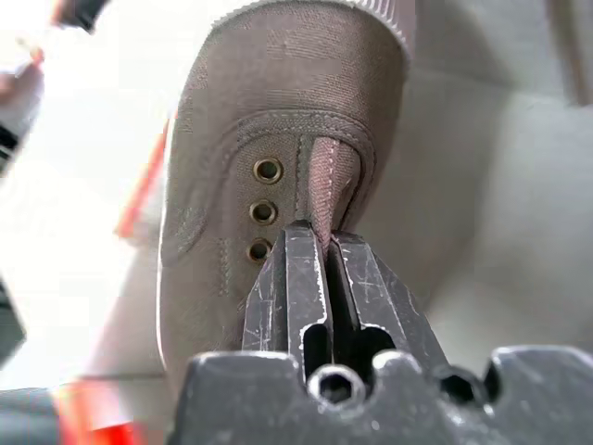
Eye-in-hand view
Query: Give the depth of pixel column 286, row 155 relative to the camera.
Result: Somewhere near 9.9 centimeters.
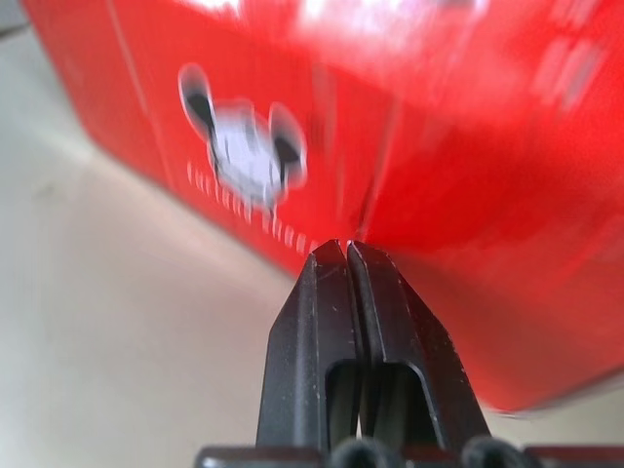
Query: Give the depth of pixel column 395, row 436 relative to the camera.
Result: Somewhere near 6.2 centimeters.
